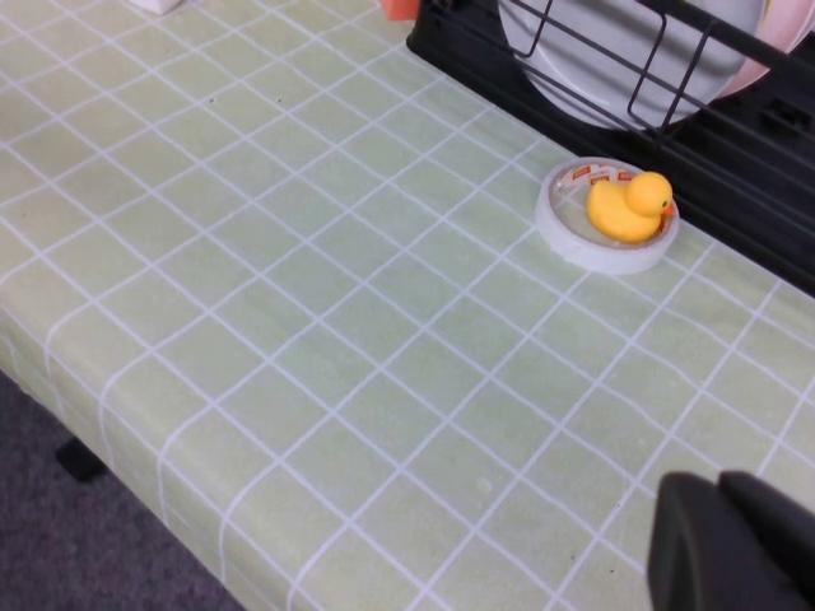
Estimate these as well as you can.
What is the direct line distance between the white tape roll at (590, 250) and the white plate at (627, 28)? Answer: That's roughly 159 millimetres.
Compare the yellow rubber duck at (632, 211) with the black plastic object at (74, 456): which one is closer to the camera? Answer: Going with the yellow rubber duck.
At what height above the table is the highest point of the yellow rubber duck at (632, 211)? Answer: It reaches 40 millimetres.
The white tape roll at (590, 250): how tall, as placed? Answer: It's 15 millimetres tall.
